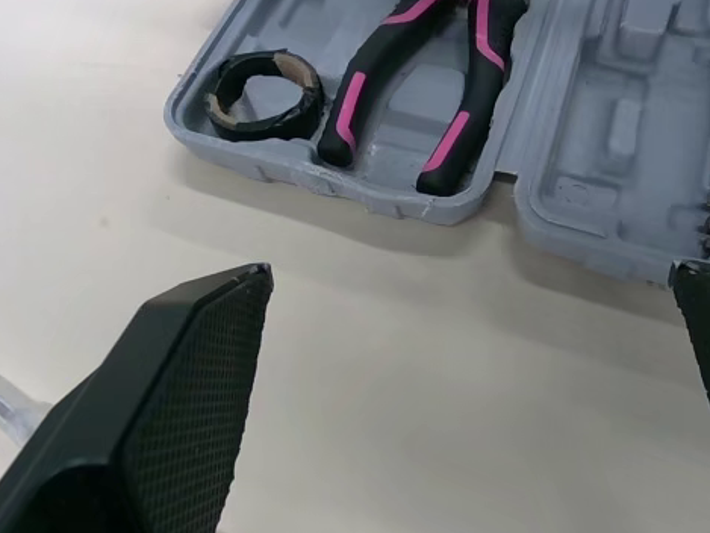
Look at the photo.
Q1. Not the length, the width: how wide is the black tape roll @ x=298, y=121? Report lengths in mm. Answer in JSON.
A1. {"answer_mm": 45}

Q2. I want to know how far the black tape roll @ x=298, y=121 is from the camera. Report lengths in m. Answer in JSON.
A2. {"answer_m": 0.222}

